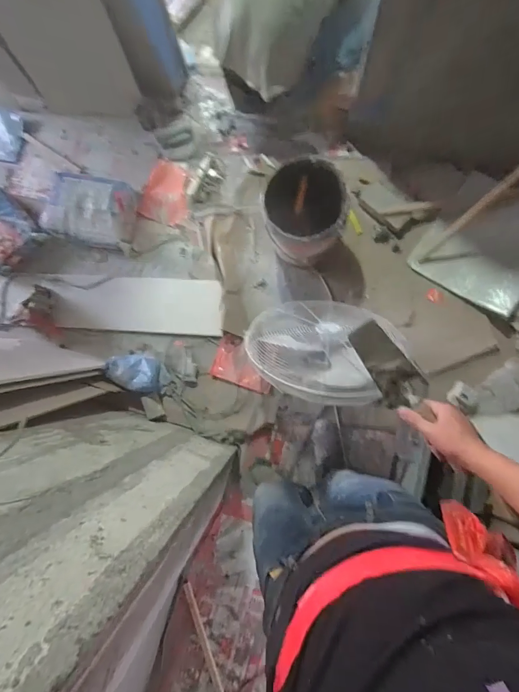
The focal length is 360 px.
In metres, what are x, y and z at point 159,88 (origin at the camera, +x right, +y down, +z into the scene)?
(-0.457, -1.172, 1.626)

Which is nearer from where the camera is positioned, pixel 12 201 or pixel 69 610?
pixel 69 610

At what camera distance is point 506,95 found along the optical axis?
47.71 inches

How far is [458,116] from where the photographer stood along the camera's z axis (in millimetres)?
1341

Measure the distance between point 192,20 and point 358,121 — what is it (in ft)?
3.589

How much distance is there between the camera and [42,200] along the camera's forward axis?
5.741 feet

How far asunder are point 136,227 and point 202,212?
13.27 inches

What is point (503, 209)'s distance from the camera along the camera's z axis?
1.336 m

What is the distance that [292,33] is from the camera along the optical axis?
134.4 cm

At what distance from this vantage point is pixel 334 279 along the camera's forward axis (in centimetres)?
156.2

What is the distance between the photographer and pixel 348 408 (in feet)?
5.077

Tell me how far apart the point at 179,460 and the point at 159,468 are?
11.7 cm

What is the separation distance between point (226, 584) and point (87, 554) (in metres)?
1.180

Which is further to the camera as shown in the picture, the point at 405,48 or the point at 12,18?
the point at 12,18

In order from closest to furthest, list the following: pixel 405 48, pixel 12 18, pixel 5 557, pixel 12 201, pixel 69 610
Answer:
1. pixel 69 610
2. pixel 5 557
3. pixel 405 48
4. pixel 12 18
5. pixel 12 201

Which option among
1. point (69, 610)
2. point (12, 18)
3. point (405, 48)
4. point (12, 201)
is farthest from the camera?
point (12, 201)

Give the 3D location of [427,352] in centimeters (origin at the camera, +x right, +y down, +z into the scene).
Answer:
(72.3, 3.0, 153.6)

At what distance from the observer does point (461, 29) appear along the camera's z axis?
116.9cm

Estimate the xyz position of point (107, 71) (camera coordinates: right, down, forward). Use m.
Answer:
(-0.660, -1.192, 1.548)

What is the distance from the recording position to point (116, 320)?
71.21 inches

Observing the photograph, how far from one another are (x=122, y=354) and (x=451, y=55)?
5.642 feet

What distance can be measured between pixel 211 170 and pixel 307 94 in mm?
515

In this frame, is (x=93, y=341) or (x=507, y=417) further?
(x=93, y=341)
